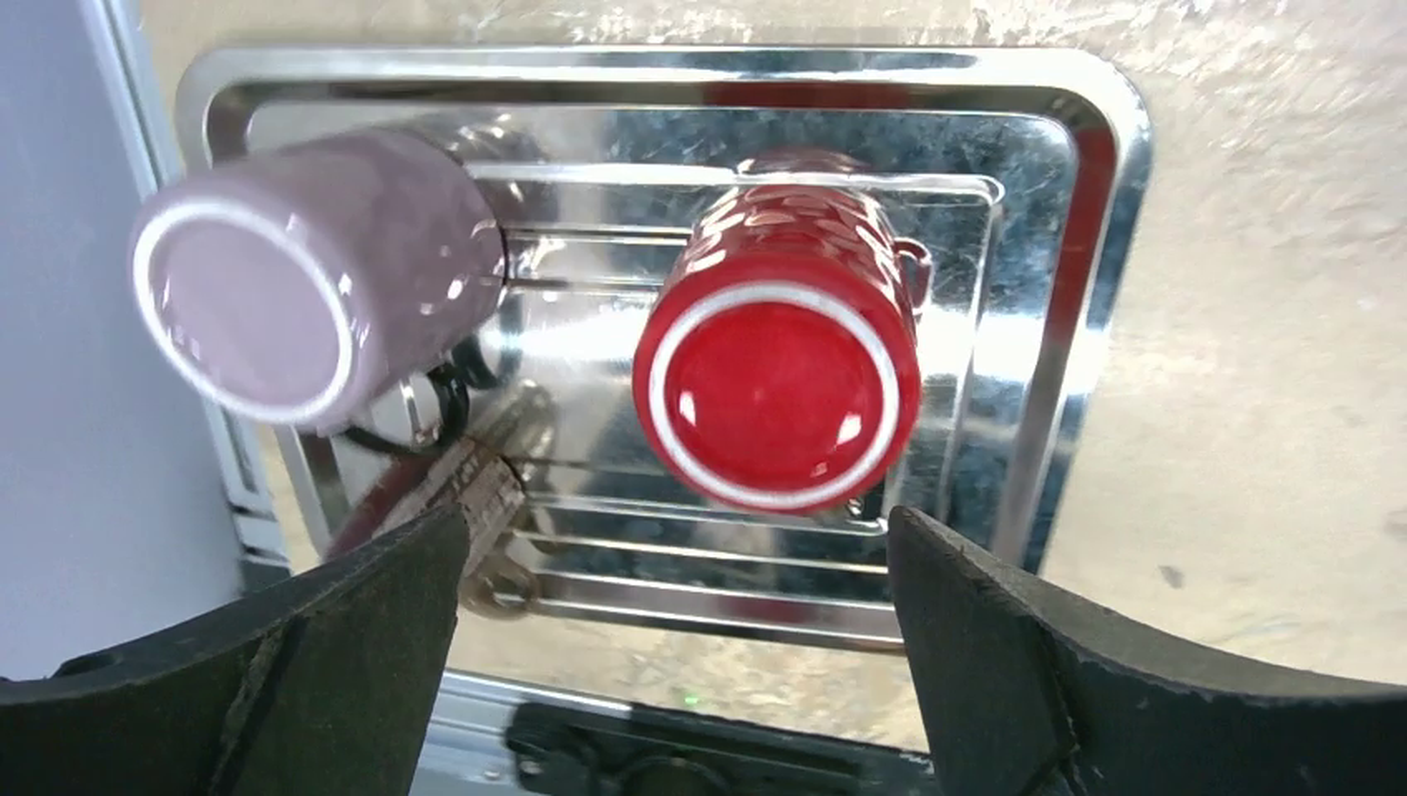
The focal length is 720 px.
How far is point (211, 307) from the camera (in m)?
0.214
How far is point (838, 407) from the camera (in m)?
0.194
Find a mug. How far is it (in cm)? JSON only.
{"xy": [774, 372], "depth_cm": 19.3}
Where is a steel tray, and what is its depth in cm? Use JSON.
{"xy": [999, 133], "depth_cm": 23.6}
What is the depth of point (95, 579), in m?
0.350
